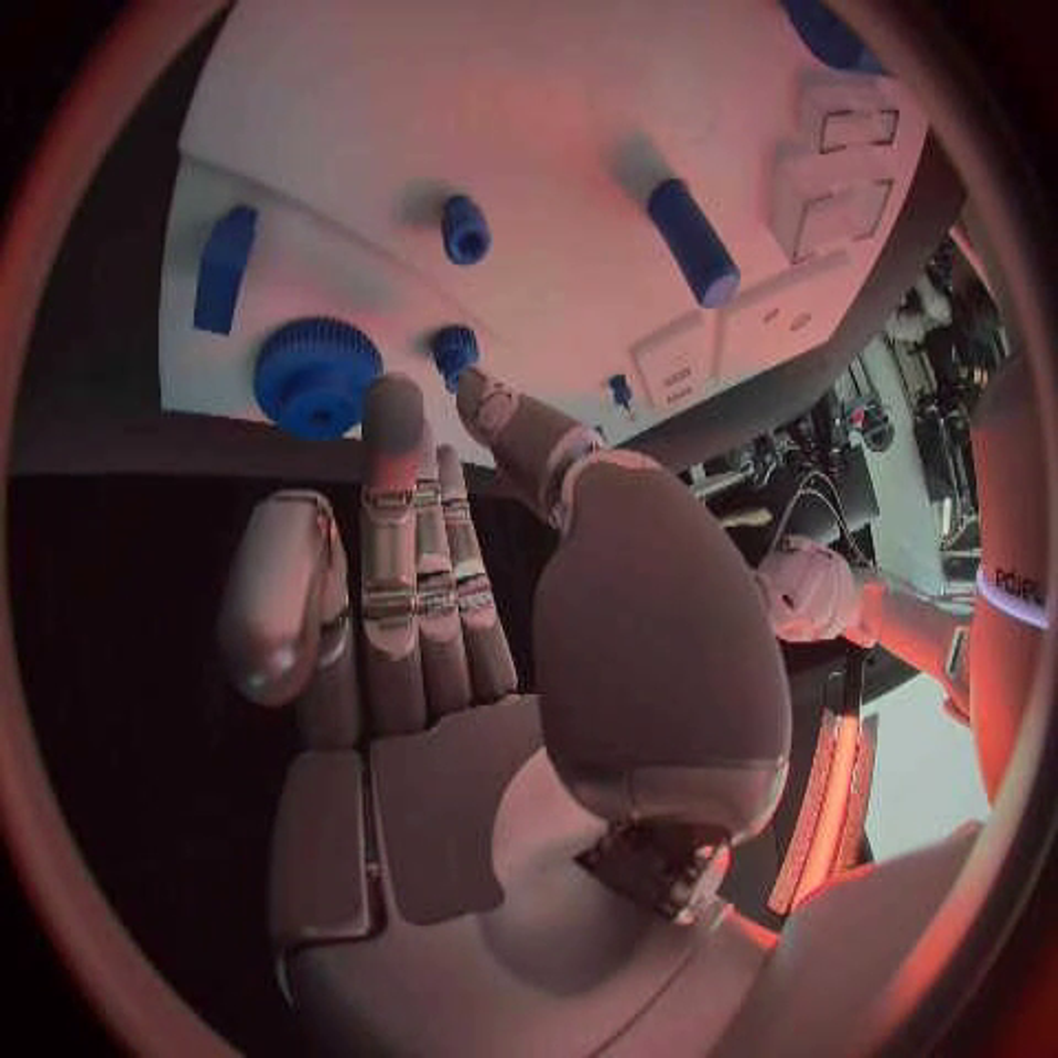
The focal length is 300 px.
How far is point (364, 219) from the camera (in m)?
0.062
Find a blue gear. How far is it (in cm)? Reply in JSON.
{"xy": [318, 375], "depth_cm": 10.0}
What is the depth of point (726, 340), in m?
0.177
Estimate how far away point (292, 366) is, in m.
0.094
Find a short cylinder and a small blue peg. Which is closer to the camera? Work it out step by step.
Short cylinder: pixel (463, 228), depth ~ 6.2 cm
Small blue peg: pixel (457, 355), depth ~ 12.5 cm
Compare the depths: 6.2 < 12.5
Closer to the camera: short cylinder
